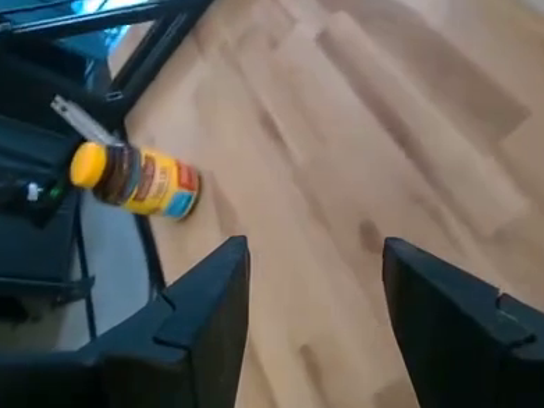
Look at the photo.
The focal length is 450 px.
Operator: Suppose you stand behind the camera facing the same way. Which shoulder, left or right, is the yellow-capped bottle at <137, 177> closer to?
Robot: left
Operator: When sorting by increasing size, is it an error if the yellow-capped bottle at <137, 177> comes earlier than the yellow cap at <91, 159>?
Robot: yes
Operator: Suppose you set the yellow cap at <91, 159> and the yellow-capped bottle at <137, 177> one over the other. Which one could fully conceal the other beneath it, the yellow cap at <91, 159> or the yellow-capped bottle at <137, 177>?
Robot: the yellow-capped bottle
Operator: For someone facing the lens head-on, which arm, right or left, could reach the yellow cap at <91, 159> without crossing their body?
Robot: right
